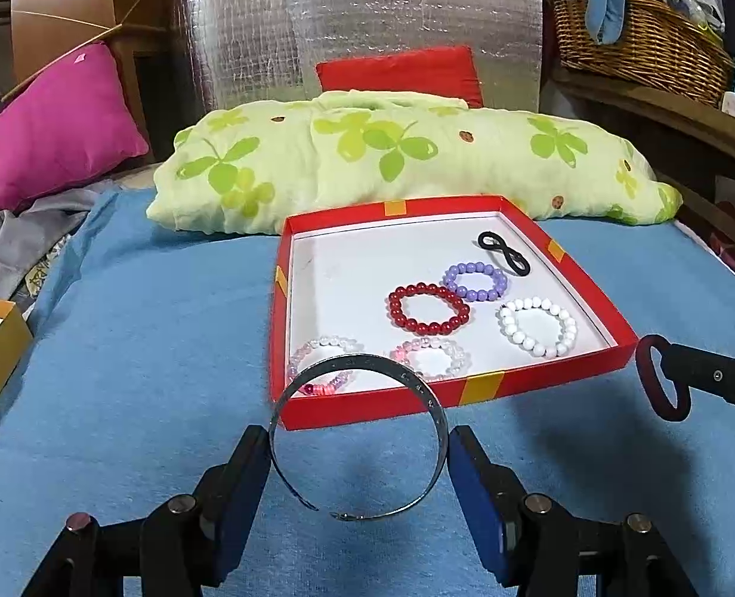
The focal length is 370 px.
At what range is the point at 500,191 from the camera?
1.411 feet

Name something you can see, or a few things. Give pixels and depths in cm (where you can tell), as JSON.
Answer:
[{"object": "red bead bracelet", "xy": [428, 308]}, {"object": "magenta cushion", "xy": [57, 126]}, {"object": "silver metal bangle", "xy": [356, 437]}, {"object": "wicker basket", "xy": [648, 43]}, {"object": "red tray", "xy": [475, 391], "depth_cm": 21.6}, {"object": "green clover pillow", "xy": [404, 156], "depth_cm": 42.2}]

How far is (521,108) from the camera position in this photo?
0.896 m

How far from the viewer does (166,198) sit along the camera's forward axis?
399 mm

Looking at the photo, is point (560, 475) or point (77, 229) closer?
point (560, 475)

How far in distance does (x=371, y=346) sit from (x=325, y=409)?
7.5 cm

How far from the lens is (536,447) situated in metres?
0.195

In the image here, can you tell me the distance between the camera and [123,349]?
0.949 ft

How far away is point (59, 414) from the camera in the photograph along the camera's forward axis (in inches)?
8.86

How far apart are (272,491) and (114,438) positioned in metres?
0.137

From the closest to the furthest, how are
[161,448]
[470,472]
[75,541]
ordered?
[75,541]
[470,472]
[161,448]

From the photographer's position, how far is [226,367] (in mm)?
265

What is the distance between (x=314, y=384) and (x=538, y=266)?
256mm

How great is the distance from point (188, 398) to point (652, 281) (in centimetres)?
49.1

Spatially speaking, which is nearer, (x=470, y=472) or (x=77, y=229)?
(x=470, y=472)

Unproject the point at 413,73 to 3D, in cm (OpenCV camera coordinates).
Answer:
(12.2, -58.6, 81.6)

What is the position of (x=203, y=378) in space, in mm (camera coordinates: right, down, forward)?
(-126, 59, 257)

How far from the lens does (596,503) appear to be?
158mm
